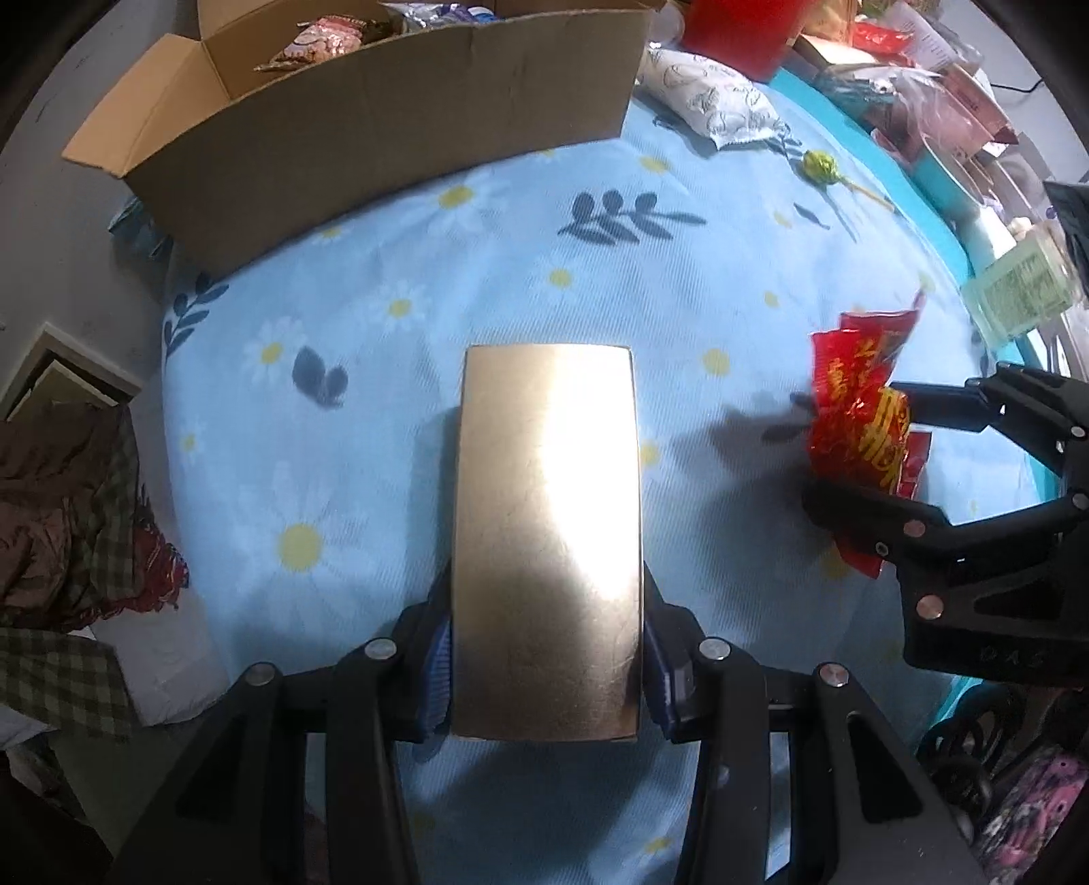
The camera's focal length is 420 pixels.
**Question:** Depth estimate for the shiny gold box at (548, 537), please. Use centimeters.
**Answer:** 9.6 centimeters from the camera.

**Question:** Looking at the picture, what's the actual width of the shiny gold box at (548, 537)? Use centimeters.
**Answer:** Approximately 4.5 centimeters.

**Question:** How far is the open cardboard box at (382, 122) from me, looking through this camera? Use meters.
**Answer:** Somewhere near 0.115 meters.

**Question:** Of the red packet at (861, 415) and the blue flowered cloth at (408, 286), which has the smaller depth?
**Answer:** The closer one is the red packet.

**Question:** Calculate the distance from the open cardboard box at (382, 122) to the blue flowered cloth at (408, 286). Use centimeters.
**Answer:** roughly 7.3 centimeters

